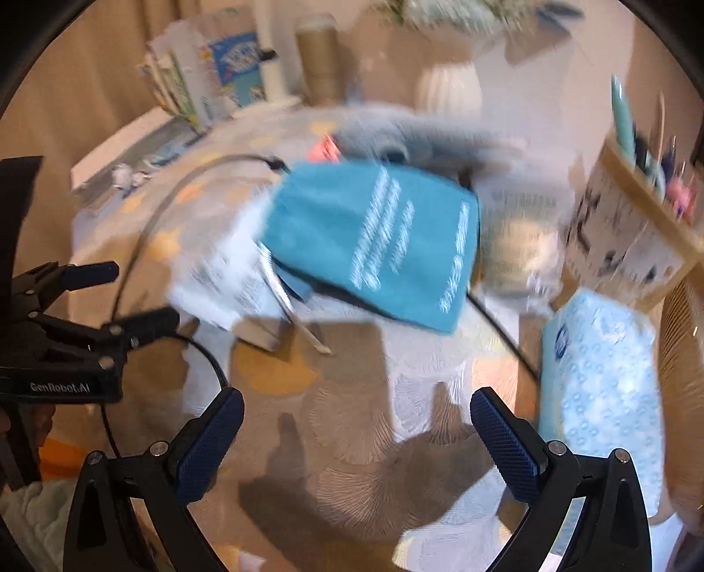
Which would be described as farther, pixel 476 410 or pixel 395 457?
pixel 395 457

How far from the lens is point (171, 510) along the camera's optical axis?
0.129 feet

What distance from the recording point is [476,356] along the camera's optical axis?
14.9 cm

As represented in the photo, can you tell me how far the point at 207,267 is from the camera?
152 mm

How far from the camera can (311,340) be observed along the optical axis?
0.158 metres

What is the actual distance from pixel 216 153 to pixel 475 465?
1.575 feet

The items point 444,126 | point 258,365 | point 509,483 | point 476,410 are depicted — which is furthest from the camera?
point 258,365

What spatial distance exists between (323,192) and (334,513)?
6.76 inches

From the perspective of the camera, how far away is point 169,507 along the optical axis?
40 mm

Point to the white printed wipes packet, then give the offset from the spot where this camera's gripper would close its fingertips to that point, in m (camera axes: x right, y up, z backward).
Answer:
(220, 282), offset (-0.083, 0.055, -0.020)

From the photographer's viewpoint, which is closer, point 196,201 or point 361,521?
point 361,521

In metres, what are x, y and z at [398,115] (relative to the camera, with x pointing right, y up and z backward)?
(0.027, 0.122, -0.134)

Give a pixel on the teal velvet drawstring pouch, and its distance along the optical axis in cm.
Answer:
(378, 242), 14.1 cm

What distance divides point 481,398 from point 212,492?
5.98 inches

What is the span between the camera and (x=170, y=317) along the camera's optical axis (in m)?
0.131

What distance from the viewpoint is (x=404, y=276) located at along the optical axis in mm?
145

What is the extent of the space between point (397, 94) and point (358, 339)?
1.524 ft

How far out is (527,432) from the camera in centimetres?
6.9

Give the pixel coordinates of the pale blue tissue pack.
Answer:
(603, 374)

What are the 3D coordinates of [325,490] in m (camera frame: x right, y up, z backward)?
(-0.015, -0.092, -0.118)
